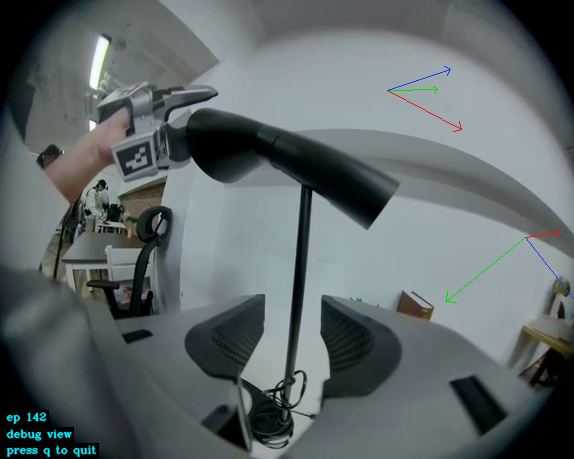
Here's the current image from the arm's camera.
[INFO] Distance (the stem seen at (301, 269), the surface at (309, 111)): 52cm
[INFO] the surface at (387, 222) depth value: 43cm
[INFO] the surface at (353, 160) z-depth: 9cm
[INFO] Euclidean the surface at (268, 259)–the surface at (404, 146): 68cm
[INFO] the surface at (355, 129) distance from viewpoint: 34cm
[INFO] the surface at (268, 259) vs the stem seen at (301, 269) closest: the stem seen at (301, 269)
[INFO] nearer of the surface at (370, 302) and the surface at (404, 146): the surface at (404, 146)
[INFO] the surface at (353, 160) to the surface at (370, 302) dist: 53cm
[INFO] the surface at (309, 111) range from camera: 38cm
